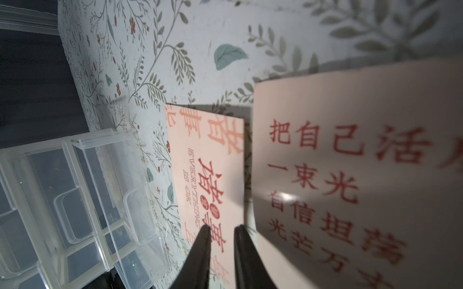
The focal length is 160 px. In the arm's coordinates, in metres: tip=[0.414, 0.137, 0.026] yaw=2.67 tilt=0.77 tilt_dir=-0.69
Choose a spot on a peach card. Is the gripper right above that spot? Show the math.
Peach card: at (206, 141)
Going straight down, the gripper lands at: (243, 218)
Offset right in the picture ≈ -0.034 m
Offset up in the picture ≈ 0.043 m
Picture right, in the arm's axes = (cos(yaw), sin(yaw)) = (cos(2.67), sin(2.67)) = (-0.891, 0.454)
Picture up, in the arm's axes = (-sin(yaw), cos(yaw)) = (-0.454, -0.891)
Move = offset right × picture right + offset up × picture up = -0.034 × (-0.891, 0.454) + 0.043 × (-0.454, -0.891) = (0.011, -0.054) m
Goal = tip + move = (0.414, 0.137) + (0.011, -0.054) = (0.425, 0.083) m
Distance to move = √(0.011² + (-0.054)²) = 0.055 m
Lined up (within 0.02 m)? 0.055 ≥ 0.02, so no
